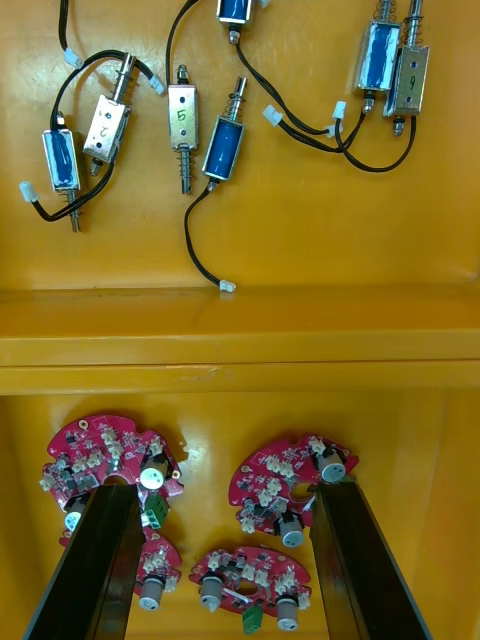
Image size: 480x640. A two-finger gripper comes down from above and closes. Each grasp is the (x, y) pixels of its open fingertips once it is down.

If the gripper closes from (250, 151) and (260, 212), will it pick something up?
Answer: No

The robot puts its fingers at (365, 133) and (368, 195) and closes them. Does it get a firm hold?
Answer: Yes

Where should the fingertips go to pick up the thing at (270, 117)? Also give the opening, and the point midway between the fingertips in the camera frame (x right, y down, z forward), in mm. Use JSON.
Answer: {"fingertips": [[307, 176], [324, 76]], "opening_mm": 49, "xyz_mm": [44, -95, 204]}

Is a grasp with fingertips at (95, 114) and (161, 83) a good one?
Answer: No

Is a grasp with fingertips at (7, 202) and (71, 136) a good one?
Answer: Yes

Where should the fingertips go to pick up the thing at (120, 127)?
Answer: [[15, 192], [81, 161]]

